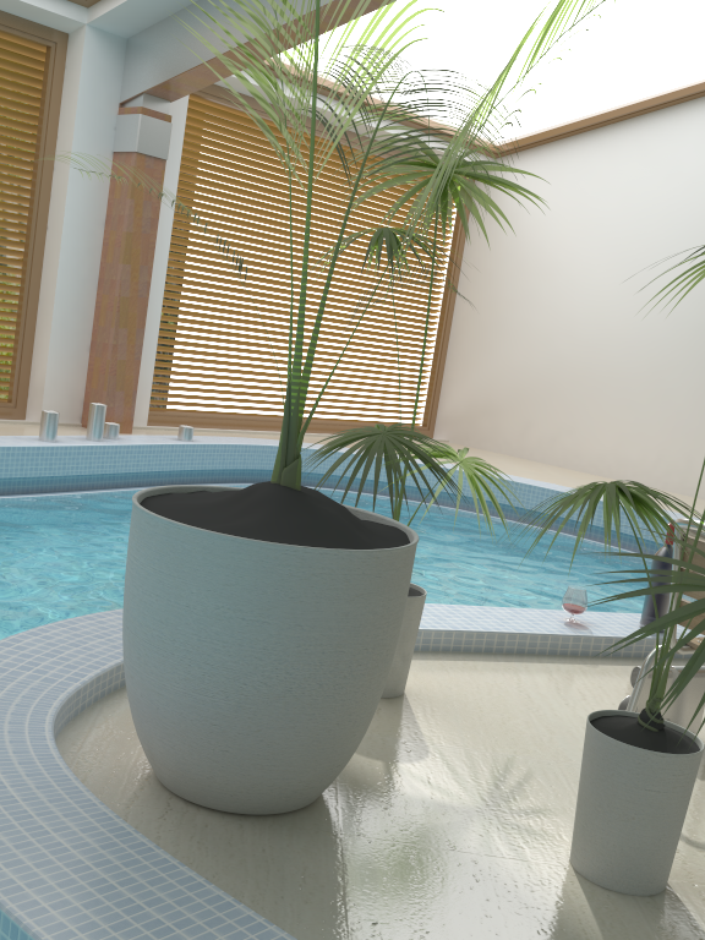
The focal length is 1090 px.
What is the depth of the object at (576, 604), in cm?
430.9
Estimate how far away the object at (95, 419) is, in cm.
753.2
